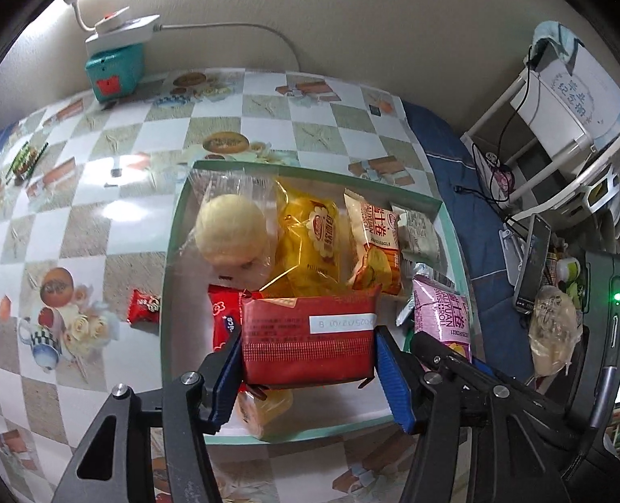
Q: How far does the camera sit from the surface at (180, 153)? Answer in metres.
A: 0.234 metres
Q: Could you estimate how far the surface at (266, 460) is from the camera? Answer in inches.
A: 5.8 inches
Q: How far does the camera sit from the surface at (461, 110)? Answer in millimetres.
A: 458 millimetres
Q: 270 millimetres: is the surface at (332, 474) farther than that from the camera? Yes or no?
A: no
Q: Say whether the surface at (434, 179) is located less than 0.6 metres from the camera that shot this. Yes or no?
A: yes
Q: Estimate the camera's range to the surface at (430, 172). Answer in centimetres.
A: 34.3 centimetres
